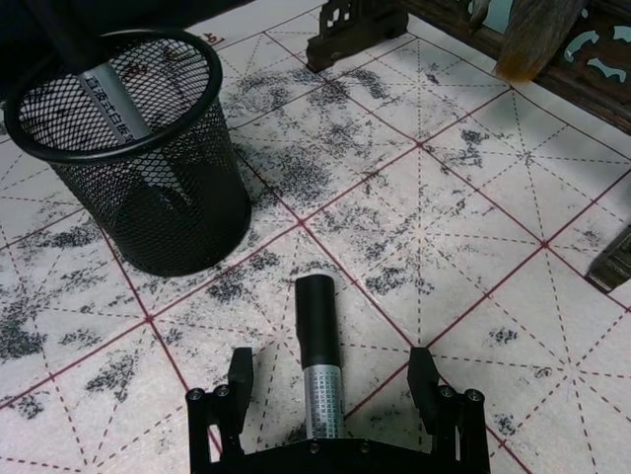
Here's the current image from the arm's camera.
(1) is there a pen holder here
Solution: yes
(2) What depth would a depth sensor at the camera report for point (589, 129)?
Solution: Point (589, 129) appears at a camera distance of 0.266m.
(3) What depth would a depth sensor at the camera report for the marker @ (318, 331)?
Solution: By my estimate, the marker @ (318, 331) is 0.180m from the camera.
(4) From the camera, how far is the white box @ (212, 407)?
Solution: I don't see a white box.
